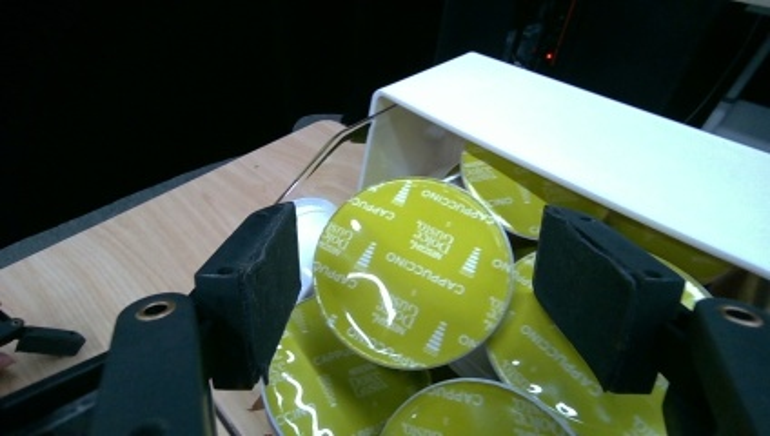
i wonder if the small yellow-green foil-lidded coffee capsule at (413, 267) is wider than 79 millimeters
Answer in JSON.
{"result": false}

